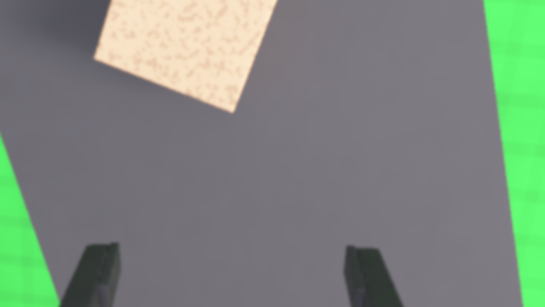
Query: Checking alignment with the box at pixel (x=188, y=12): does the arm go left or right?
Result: Left
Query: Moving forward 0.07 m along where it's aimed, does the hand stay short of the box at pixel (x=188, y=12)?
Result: Yep
